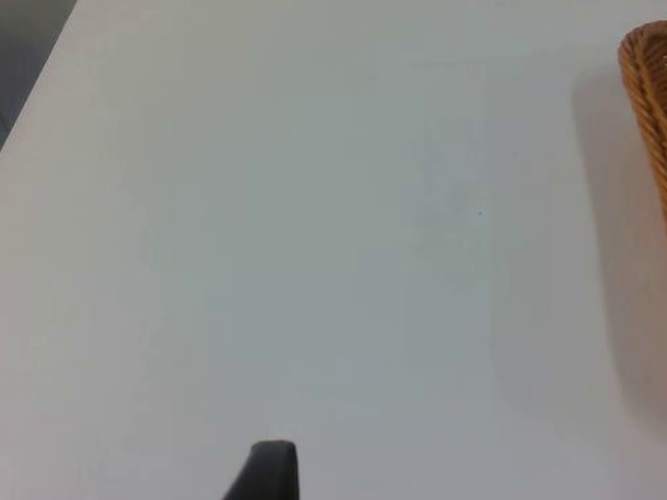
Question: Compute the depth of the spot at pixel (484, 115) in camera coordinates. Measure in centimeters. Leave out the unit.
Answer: 60.4

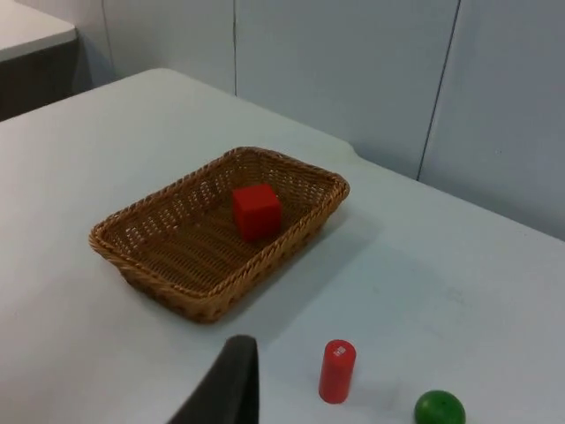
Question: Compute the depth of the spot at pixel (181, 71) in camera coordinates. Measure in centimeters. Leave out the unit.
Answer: 111.8

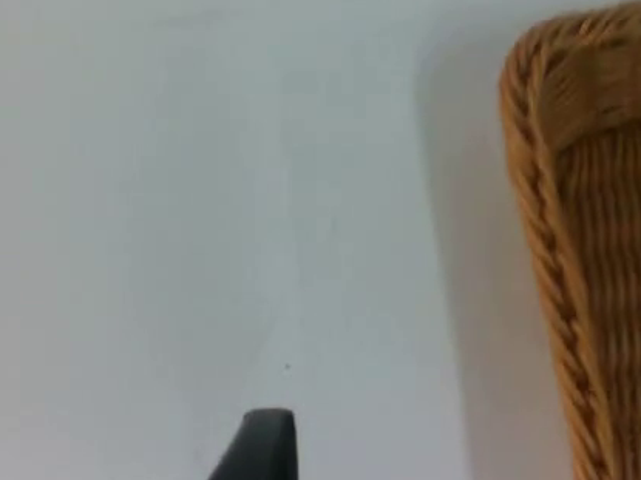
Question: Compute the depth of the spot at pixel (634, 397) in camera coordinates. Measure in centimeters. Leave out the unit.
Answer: 38.7

